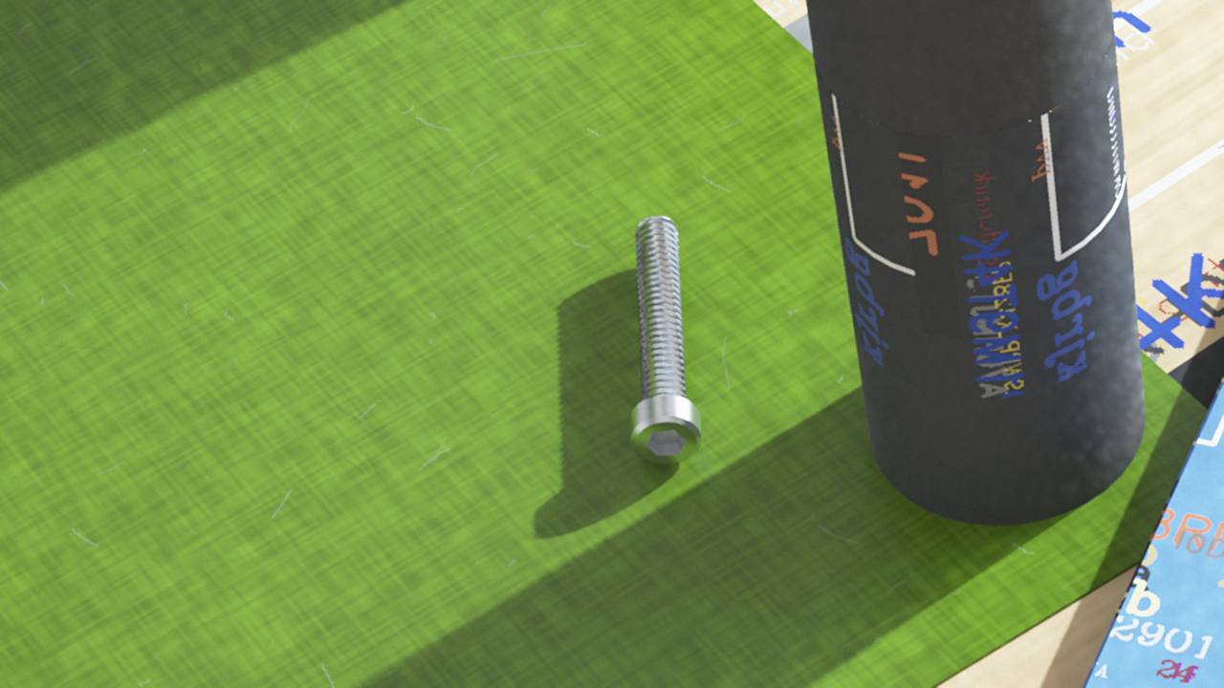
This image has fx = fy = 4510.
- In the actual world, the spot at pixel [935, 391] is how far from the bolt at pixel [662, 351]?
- 8.2 centimetres
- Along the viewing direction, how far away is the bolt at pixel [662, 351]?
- 99.3 centimetres
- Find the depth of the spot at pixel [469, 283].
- 103.4 centimetres
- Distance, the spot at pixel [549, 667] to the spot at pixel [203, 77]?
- 21.5 centimetres
